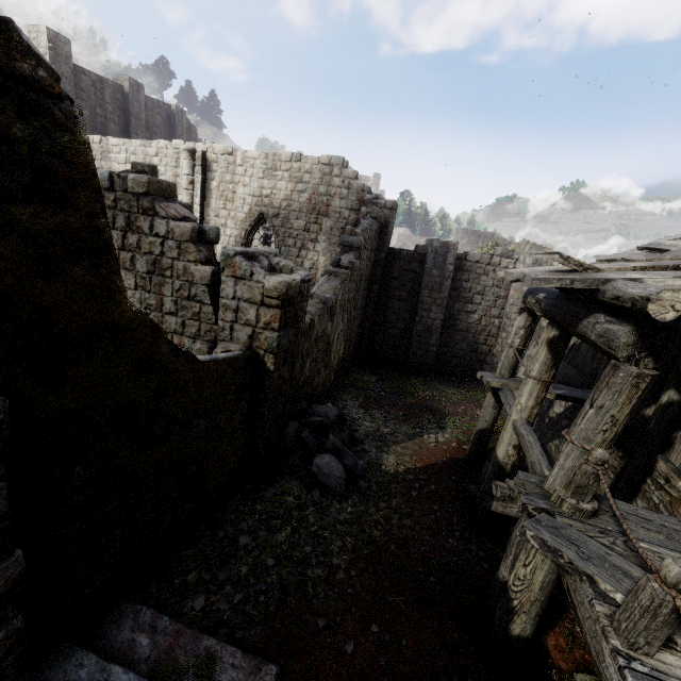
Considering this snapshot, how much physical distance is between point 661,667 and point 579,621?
556 mm

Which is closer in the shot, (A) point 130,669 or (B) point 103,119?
(A) point 130,669

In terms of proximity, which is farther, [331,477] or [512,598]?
[331,477]

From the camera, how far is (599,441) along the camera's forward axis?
12.8ft

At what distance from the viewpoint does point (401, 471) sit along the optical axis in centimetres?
856

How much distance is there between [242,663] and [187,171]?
18581 mm

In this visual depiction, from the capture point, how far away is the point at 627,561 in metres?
3.27

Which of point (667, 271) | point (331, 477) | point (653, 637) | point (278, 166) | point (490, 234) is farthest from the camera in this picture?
point (490, 234)

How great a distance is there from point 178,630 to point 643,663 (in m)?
4.83

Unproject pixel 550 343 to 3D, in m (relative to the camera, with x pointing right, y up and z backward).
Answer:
(3.63, -0.05, -5.88)

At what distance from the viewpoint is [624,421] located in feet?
12.6

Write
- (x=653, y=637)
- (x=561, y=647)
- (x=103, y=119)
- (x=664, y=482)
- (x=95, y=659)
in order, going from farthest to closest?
(x=103, y=119)
(x=664, y=482)
(x=561, y=647)
(x=95, y=659)
(x=653, y=637)

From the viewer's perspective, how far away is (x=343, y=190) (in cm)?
1530

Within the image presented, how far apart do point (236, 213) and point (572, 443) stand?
1703 cm

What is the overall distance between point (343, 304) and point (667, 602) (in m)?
10.5

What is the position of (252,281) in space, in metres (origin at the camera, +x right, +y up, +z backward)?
(-1.66, 1.12, -6.45)

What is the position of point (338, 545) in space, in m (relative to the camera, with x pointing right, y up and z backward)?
(-0.03, -3.68, -6.12)

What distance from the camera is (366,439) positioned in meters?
9.82

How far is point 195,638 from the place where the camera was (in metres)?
4.25

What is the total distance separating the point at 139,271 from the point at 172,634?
6.62 meters

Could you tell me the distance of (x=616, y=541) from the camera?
3.64 metres

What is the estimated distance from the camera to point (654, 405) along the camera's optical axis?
611cm

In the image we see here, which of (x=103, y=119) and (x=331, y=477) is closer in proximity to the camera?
(x=331, y=477)
